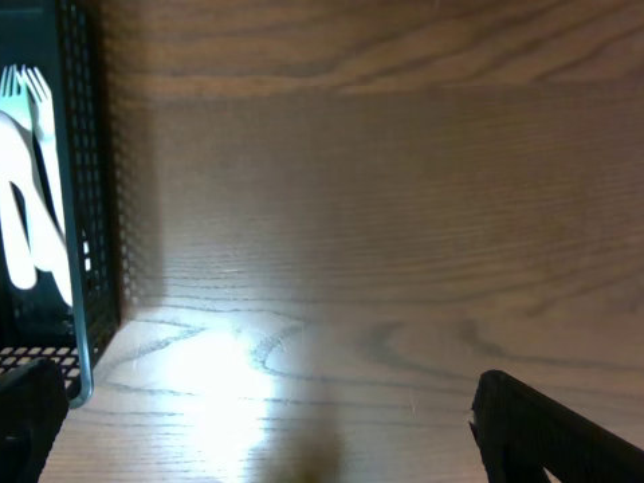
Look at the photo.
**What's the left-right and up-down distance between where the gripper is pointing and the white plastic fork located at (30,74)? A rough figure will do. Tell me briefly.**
The move is 18 centimeters left and 5 centimeters up.

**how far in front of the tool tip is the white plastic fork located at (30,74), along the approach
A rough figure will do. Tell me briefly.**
27 centimeters or so.

